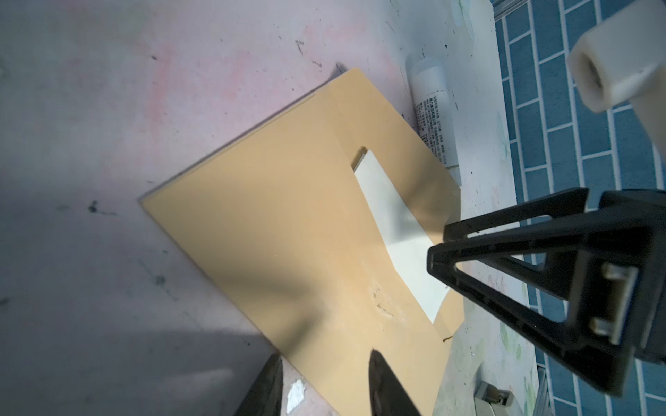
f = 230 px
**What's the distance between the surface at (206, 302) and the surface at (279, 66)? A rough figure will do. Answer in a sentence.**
The distance separating the surface at (206, 302) and the surface at (279, 66) is roughly 105 mm.

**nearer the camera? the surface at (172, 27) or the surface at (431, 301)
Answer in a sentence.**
Between the surface at (172, 27) and the surface at (431, 301), the lens is nearest to the surface at (172, 27).

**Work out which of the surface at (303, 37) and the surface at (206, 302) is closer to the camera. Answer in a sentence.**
Between the surface at (303, 37) and the surface at (206, 302), the one that comes first in depth is the surface at (206, 302).

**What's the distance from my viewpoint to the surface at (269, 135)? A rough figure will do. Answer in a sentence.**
The z-distance from the camera to the surface at (269, 135) is 106 mm.

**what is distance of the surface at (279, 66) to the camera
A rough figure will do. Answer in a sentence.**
The estimated depth of the surface at (279, 66) from the camera is 113 mm.

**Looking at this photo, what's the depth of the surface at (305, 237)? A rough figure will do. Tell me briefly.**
The depth of the surface at (305, 237) is 113 mm.

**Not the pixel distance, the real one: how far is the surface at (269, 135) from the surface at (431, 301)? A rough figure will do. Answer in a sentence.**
Taking depth into account, the surface at (269, 135) and the surface at (431, 301) are 165 mm apart.

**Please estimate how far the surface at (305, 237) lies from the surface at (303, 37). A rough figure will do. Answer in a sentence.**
A string stretched from the surface at (305, 237) to the surface at (303, 37) would measure 101 mm.

